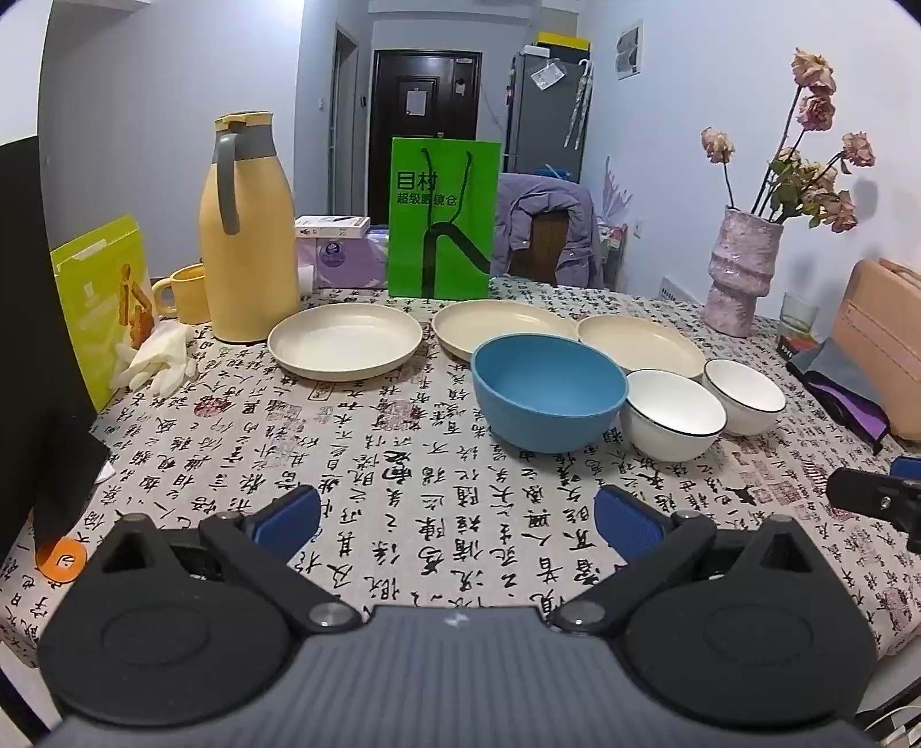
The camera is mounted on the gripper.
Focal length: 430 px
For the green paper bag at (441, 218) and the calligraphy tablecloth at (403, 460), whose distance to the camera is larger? the green paper bag
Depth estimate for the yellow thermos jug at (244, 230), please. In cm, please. 46.3 centimeters
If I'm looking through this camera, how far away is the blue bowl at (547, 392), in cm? 44.5 centimeters
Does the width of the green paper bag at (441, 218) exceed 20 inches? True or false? false
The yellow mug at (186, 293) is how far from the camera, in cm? 55.9 centimeters
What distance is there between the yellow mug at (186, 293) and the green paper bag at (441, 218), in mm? 421 millimeters
